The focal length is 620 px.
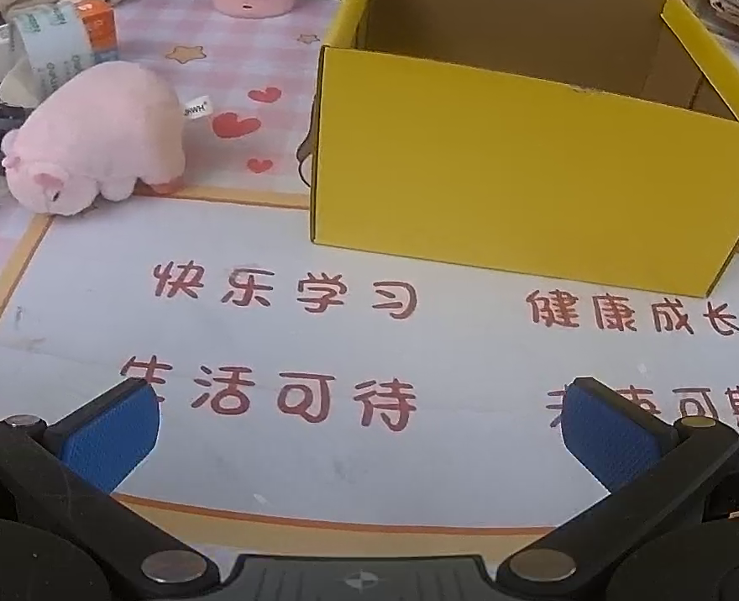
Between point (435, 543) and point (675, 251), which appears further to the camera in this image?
point (675, 251)

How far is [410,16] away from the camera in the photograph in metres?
0.44

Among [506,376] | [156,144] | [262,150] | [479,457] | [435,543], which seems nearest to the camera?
[435,543]

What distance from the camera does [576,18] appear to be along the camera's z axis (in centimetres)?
43.1

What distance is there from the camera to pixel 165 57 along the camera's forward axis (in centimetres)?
48.8

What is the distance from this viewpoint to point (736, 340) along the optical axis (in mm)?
330

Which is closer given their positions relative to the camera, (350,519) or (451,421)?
(350,519)

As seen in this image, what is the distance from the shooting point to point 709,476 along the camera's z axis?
7.5 cm

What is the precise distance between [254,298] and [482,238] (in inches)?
4.90

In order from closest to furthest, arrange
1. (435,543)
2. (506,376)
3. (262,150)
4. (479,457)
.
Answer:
(435,543), (479,457), (506,376), (262,150)

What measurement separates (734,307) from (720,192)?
0.313 ft

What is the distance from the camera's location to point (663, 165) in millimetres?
284

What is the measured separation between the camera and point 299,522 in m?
0.24

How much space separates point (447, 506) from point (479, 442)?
0.117ft

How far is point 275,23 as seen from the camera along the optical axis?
549 mm

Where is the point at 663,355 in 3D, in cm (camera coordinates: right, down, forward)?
(16.1, 3.3, 31.9)

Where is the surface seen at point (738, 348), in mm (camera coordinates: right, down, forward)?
(218, 33, 326)

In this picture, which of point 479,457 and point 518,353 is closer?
point 479,457

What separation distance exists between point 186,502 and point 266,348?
0.287 ft

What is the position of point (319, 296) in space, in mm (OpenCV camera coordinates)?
(-26, -2, 325)

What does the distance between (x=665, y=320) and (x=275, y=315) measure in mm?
219

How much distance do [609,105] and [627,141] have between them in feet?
0.08

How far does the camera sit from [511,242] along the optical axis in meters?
0.33
